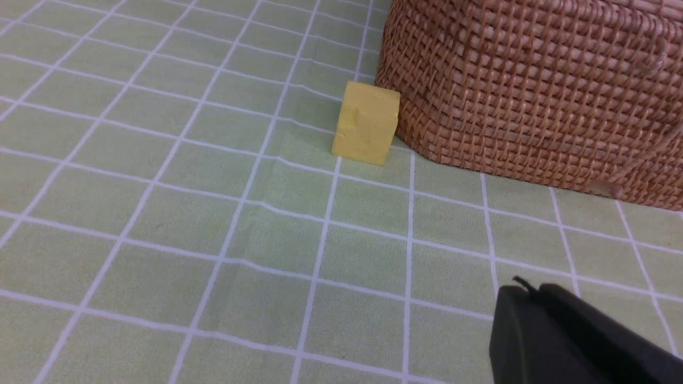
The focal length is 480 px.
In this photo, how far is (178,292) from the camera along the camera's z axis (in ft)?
0.699

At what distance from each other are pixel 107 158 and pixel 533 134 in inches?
9.57

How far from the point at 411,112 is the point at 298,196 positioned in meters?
0.093

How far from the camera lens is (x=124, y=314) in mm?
201

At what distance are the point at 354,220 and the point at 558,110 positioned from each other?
134 mm

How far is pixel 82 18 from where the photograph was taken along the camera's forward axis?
1.134 feet

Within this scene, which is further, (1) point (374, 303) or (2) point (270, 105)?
(2) point (270, 105)

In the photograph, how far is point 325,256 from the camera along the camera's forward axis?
0.243 meters

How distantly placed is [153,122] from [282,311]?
14.5cm

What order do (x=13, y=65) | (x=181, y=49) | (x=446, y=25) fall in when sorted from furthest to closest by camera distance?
(x=181, y=49), (x=13, y=65), (x=446, y=25)

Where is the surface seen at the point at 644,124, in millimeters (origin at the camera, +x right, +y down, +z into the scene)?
(174, -43, 281)

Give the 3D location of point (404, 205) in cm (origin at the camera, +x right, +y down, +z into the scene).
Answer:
(3.5, 0.4, 28.1)

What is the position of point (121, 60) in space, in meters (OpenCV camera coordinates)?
(-0.148, -0.091, 0.322)

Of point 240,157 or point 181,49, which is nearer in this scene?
point 240,157

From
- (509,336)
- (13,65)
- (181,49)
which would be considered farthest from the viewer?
(181,49)

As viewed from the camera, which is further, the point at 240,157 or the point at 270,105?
the point at 270,105

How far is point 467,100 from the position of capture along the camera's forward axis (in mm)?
281

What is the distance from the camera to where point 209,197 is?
0.254 meters

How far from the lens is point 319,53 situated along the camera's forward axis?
37.9 cm

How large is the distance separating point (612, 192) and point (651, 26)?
0.376 feet

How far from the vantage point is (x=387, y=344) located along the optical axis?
0.216 m

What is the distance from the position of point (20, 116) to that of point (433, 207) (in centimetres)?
23.9

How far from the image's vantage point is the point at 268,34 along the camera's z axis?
1.254 feet
